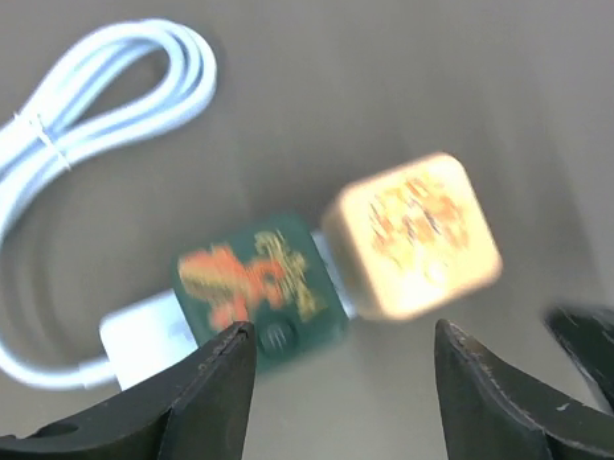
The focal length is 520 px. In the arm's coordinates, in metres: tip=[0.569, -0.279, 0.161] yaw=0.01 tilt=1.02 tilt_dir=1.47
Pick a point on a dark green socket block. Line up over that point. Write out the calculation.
Dark green socket block: at (261, 274)
Spot straight below the gripper: (322, 336)
Gap right in the picture ≈ -0.023 m
Gap up in the picture ≈ 0.023 m
Picture right, in the arm's axes = (cos(yaw), sin(yaw)) = (cos(0.01), sin(0.01)) = (1.000, 0.010)
Picture up, in the arm's axes = (-sin(yaw), cos(yaw)) = (-0.010, 1.000)
Move = gap right · picture right + gap up · picture up = -0.023 · (1.000, 0.010) + 0.023 · (-0.010, 1.000) = (-0.023, 0.023) m
Target = tip + move = (0.569, -0.279) + (-0.023, 0.023) = (0.546, -0.256) m
Length of the move = √((-0.023)² + 0.023²) = 0.033 m
Lined up already (within 0.02 m)? 0.033 ≥ 0.02, so no
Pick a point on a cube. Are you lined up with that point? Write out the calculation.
Cube: at (408, 234)
Spot straight below the gripper: (322, 336)
Gap right in the picture ≈ 0.034 m
Gap up in the picture ≈ 0.040 m
Picture right, in the arm's axes = (cos(yaw), sin(yaw)) = (cos(0.01), sin(0.01)) = (1.000, 0.010)
Picture up, in the arm's axes = (-sin(yaw), cos(yaw)) = (-0.010, 1.000)
Move = gap right · picture right + gap up · picture up = 0.034 · (1.000, 0.010) + 0.040 · (-0.010, 1.000) = (0.034, 0.040) m
Target = tip + move = (0.569, -0.279) + (0.034, 0.040) = (0.603, -0.239) m
Length of the move = √(0.034² + 0.040²) = 0.052 m
Lined up (within 0.02 m)? 0.052 ≥ 0.02, so no
